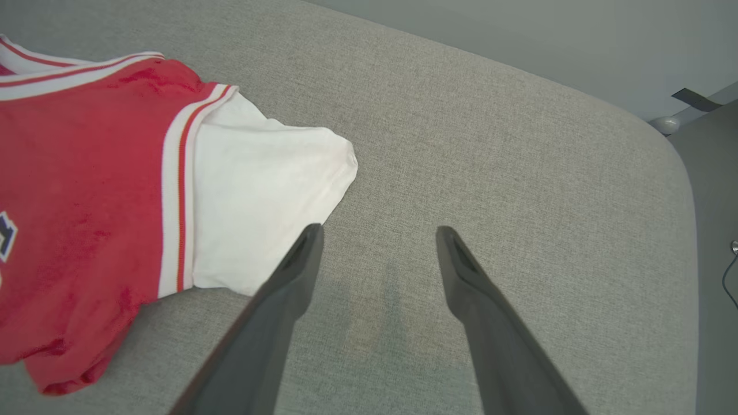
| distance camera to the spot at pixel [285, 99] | 22.6cm |
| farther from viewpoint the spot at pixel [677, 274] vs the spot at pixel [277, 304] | the spot at pixel [677, 274] |
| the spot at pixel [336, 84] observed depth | 23.8cm |
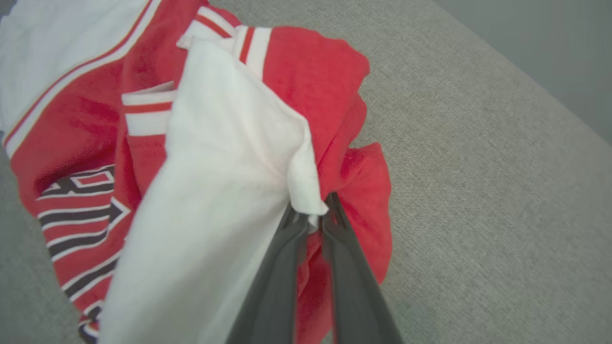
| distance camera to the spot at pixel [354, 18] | 18.1cm |
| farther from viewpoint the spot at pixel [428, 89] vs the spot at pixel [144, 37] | the spot at pixel [428, 89] |
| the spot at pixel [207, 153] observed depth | 9.3cm |
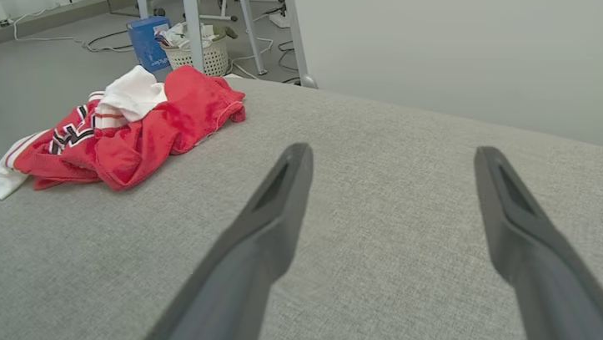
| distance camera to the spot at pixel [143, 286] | 30.6cm |
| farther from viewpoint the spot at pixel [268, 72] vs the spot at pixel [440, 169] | the spot at pixel [268, 72] |
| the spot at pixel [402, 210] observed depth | 30.6cm |
